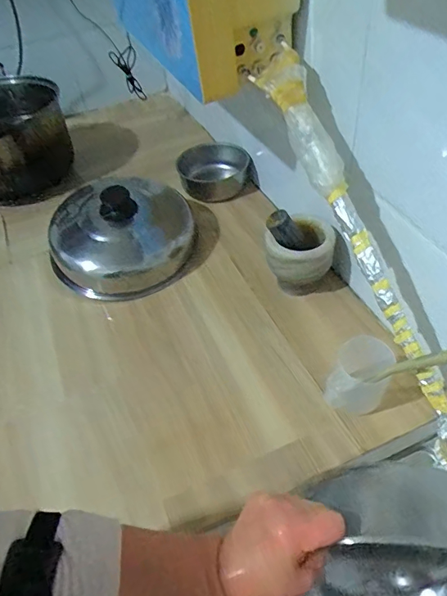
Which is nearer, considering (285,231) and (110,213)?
(285,231)

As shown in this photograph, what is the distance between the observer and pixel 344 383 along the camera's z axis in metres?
0.586

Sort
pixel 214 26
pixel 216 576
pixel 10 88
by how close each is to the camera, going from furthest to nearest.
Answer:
pixel 10 88
pixel 214 26
pixel 216 576

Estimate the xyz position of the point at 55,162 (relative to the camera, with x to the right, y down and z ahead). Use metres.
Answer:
(-0.339, -0.273, 0.923)

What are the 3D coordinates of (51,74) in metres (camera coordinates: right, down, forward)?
(-0.452, -0.587, 1.204)

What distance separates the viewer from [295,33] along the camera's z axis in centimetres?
61.5

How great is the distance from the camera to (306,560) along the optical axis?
331 mm

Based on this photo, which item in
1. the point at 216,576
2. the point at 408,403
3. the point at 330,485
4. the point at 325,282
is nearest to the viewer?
the point at 216,576

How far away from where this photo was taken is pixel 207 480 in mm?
569

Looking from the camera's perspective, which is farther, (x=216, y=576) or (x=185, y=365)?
(x=185, y=365)

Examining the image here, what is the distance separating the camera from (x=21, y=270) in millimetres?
857

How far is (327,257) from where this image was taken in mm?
678

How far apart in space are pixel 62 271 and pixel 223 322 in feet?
0.991

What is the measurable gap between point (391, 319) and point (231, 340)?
0.798 feet

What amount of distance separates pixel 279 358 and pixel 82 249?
372 mm

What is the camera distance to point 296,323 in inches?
31.38

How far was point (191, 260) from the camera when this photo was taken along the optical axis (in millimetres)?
797

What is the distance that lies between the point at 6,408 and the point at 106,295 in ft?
0.770

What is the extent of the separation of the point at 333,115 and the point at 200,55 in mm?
192

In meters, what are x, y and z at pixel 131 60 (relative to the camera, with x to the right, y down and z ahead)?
(-0.212, -0.546, 1.053)

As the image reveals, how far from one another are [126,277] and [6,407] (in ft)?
0.904

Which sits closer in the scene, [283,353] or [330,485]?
[330,485]

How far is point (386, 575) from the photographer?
0.493 metres
